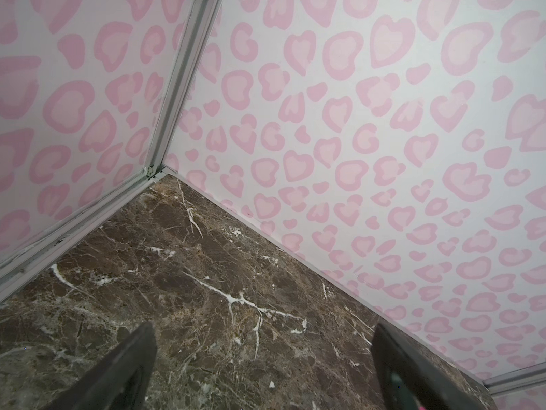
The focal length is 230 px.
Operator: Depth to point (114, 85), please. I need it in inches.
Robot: Along the camera's viewing axis, point (114, 85) is 13.0 inches out.
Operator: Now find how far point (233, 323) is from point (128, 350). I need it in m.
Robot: As the crow flies, point (128, 350) to point (233, 323) is 0.357 metres.
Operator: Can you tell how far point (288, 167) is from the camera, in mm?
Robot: Point (288, 167) has a depth from the camera of 540 millimetres.
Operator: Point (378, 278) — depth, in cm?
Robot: Point (378, 278) has a depth from the camera of 65.2 centimetres.
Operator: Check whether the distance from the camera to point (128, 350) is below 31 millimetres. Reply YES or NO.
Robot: NO
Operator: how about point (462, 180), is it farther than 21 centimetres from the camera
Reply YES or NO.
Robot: YES
